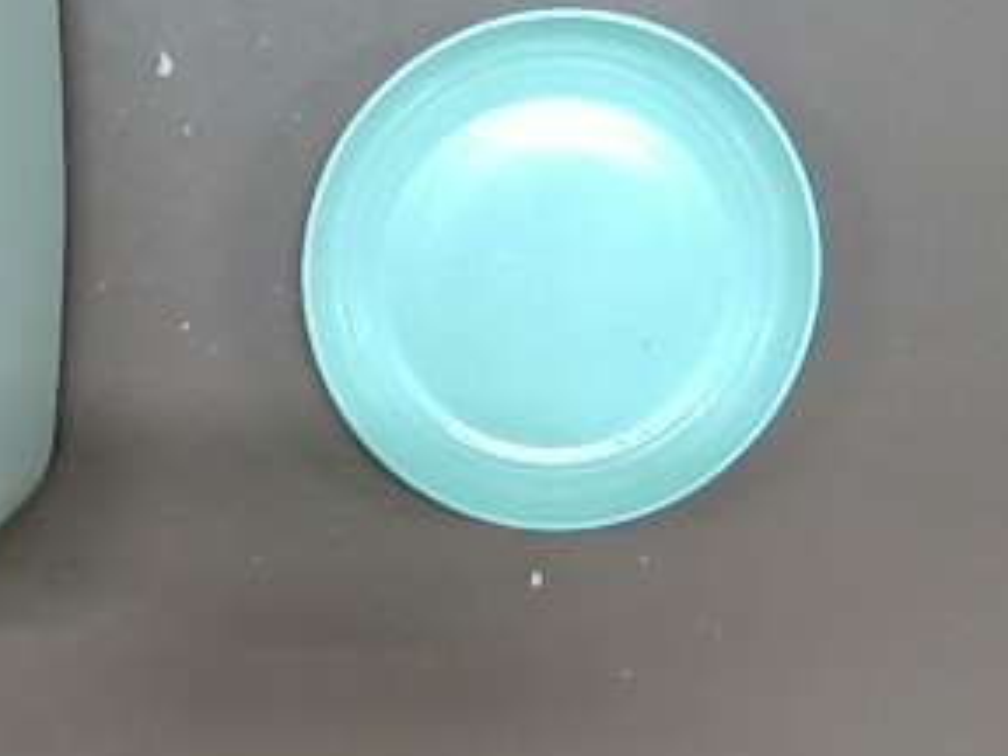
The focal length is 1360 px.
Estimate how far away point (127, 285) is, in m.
0.54
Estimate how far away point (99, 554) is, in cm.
56.2
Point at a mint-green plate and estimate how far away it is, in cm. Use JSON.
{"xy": [565, 260], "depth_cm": 53.3}
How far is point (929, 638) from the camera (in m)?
0.58
